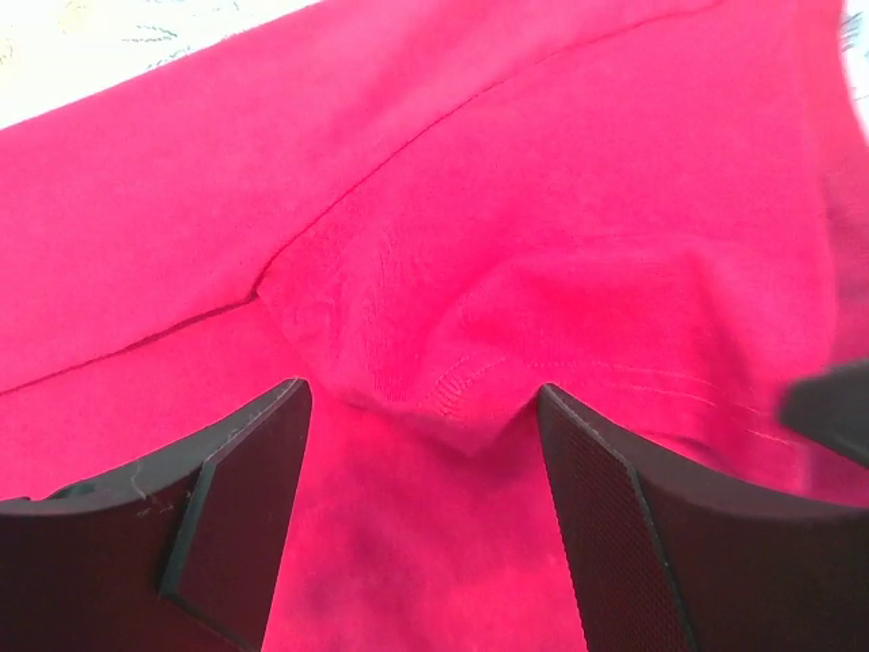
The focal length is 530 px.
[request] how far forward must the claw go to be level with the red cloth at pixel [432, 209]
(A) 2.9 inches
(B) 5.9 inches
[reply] (A)
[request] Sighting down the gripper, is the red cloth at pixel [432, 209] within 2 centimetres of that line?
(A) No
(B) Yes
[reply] (B)
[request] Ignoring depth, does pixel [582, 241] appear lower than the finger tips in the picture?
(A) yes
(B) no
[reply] (B)
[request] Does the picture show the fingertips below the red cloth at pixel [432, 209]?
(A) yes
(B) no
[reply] (A)
